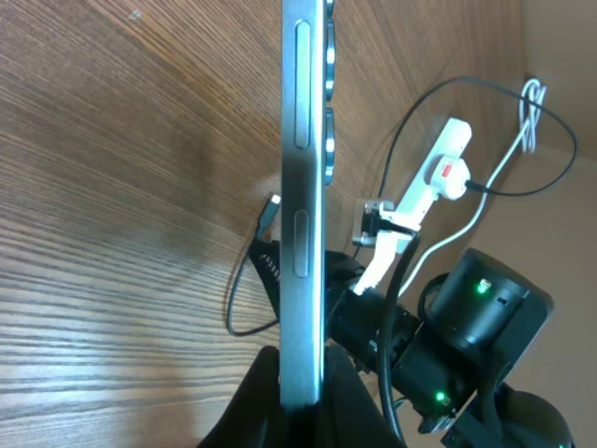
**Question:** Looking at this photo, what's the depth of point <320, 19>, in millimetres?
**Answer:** It's about 71 mm away.

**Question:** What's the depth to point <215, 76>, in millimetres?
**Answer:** About 278 mm.

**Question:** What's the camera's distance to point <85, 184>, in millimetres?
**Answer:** Point <85, 184> sits about 248 mm away.

